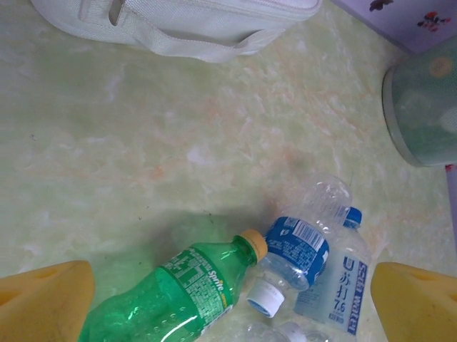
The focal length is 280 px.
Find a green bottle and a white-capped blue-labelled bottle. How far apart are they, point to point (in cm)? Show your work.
Green bottle: pixel (172, 306), depth ≈ 19.4 cm
White-capped blue-labelled bottle: pixel (298, 249), depth ≈ 26.1 cm
Difference across the image ≈ 10.7 cm
Depth difference = 26.1 - 19.4 = 6.7 cm
Total distance = √(difference across the image² + depth difference²) = √(10.7² + 6.7²) = 12.6 cm
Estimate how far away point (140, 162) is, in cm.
25.1
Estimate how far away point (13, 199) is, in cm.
19.7
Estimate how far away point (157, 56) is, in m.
0.28
